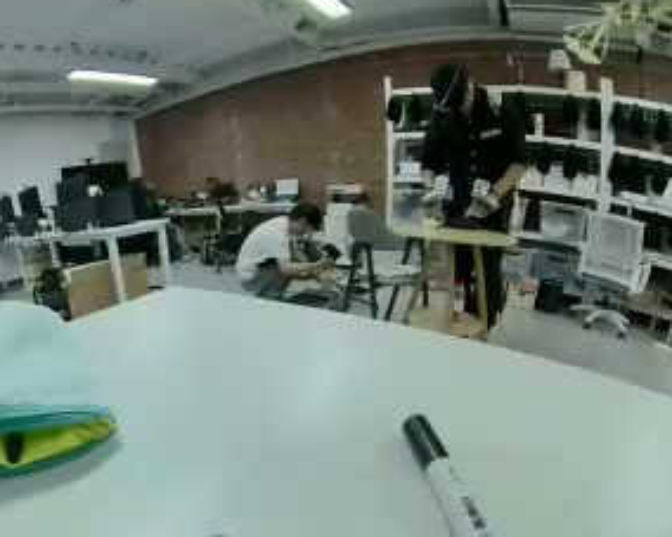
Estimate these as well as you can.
How far does the table at (292, 448) lie from the point of view of this shot, in centimeters? Just the number.
=> 20
Let me know whether the spot at pixel (332, 74) is farther from the camera than 1000 cm.
=> no
How far is the spot at pixel (353, 507) from where the picture was taken, in centimeters? Just the number.
=> 16
If you measured from the camera, would the spot at pixel (190, 457) or the spot at pixel (500, 176) be closer?
=> spot at pixel (190, 457)
Camera distance of the spot at pixel (41, 256), in centimeters? Just the number.
=> 320
Tell me the distance from the viewpoint to the spot at pixel (228, 206). Use centimeters. Just the number.
=> 498
I need the actual distance from the spot at pixel (228, 206) to the table at (292, 448), not the on-screen one. Use centimeters. Just the number.
=> 509
How much is the distance from the spot at pixel (190, 457) to the spot at pixel (259, 57), in centimeters? Just the number.
=> 552
